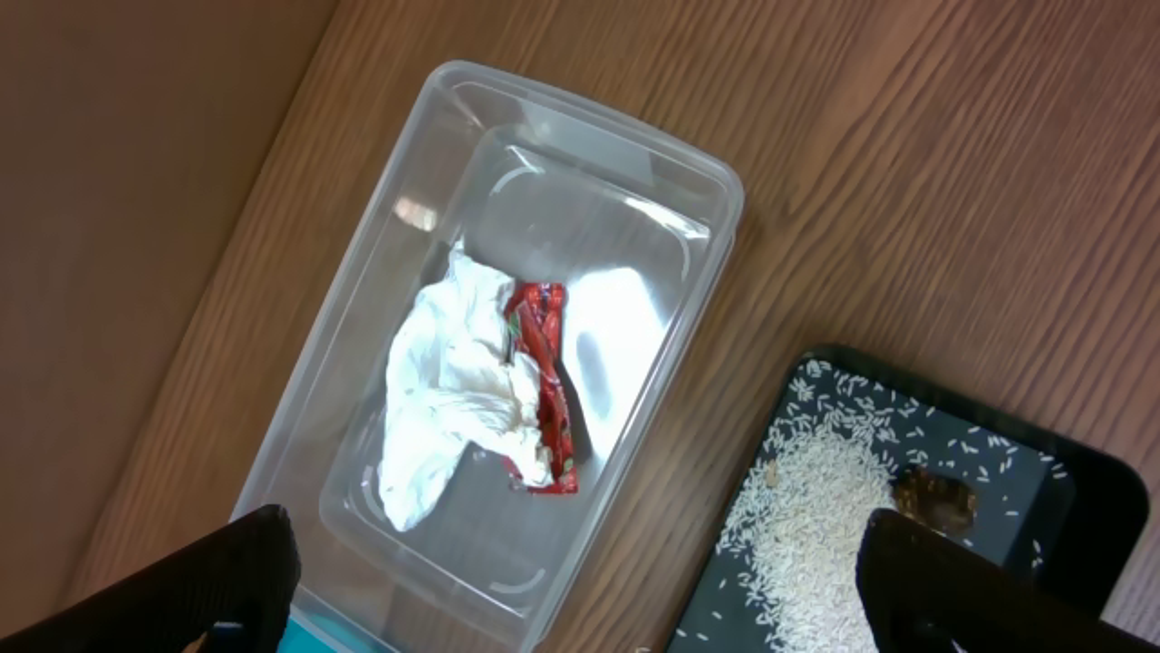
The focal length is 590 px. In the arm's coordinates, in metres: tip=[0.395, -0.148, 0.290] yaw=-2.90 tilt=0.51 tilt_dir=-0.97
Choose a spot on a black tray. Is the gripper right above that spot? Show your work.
Black tray: at (1070, 474)
Where the gripper would land: (664, 397)
Offset right in the picture ≈ 0.229 m
Offset up in the picture ≈ -0.038 m
Picture right, in the arm's axes = (cos(yaw), sin(yaw)) = (cos(-2.90), sin(-2.90)) = (-0.971, -0.239)
Picture up, in the arm's axes = (-sin(yaw), cos(yaw)) = (0.239, -0.971)
Move = offset right · picture right + offset up · picture up = 0.229 · (-0.971, -0.239) + (-0.038) · (0.239, -0.971) = (-0.231, -0.018) m
Target = tip + move = (0.395, -0.148) + (-0.231, -0.018) = (0.164, -0.166) m
Distance to move = √((-0.231)² + (-0.018)²) = 0.232 m
Lined up (within 0.02 m)? 0.232 ≥ 0.02, so no
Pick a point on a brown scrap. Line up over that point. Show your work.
Brown scrap: at (934, 494)
Where the gripper would land: (664, 397)
Offset right in the picture ≈ 0.156 m
Offset up in the picture ≈ -0.052 m
Picture right, in the arm's axes = (cos(yaw), sin(yaw)) = (cos(-2.90), sin(-2.90)) = (-0.971, -0.239)
Picture up, in the arm's axes = (-sin(yaw), cos(yaw)) = (0.239, -0.971)
Move = offset right · picture right + offset up · picture up = 0.156 · (-0.971, -0.239) + (-0.052) · (0.239, -0.971) = (-0.164, 0.013) m
Target = tip + move = (0.395, -0.148) + (-0.164, 0.013) = (0.231, -0.135) m
Distance to move = √((-0.164)² + 0.013²) = 0.165 m
Already lined up (within 0.02 m)? 0.165 ≥ 0.02, so no
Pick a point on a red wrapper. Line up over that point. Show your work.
Red wrapper: at (550, 380)
Where the gripper would land: (664, 397)
Offset right in the picture ≈ -0.070 m
Offset up in the picture ≈ 0.012 m
Picture right, in the arm's axes = (cos(yaw), sin(yaw)) = (cos(-2.90), sin(-2.90)) = (-0.971, -0.239)
Picture up, in the arm's axes = (-sin(yaw), cos(yaw)) = (0.239, -0.971)
Move = offset right · picture right + offset up · picture up = -0.070 · (-0.971, -0.239) + 0.012 · (0.239, -0.971) = (0.071, 0.005) m
Target = tip + move = (0.395, -0.148) + (0.071, 0.005) = (0.466, -0.143) m
Distance to move = √(0.071² + 0.005²) = 0.071 m
Already lined up (within 0.02 m)? 0.071 ≥ 0.02, so no
